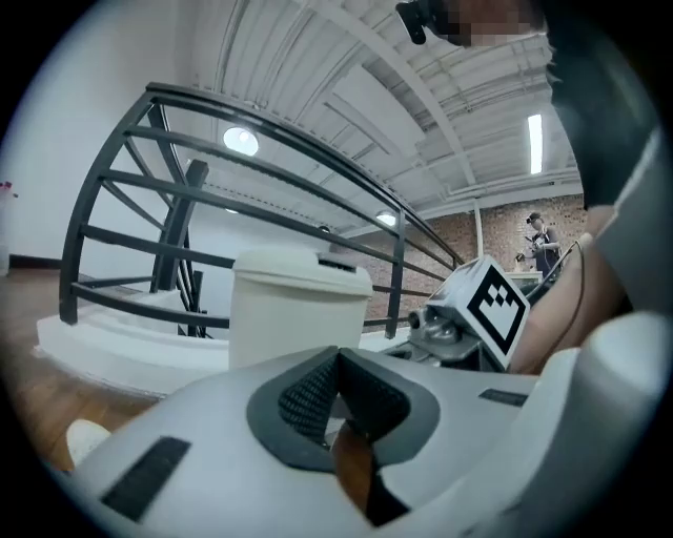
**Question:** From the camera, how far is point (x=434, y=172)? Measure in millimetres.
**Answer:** ~3544 millimetres.

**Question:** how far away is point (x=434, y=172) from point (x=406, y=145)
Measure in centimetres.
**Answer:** ~153.8 centimetres.

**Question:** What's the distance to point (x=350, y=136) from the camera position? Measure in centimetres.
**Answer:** ~293.0 centimetres.

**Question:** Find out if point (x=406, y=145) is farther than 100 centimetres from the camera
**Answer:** Yes.

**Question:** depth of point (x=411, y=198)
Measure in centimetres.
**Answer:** ~488.9 centimetres.

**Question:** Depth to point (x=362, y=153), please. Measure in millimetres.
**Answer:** ~3415 millimetres.

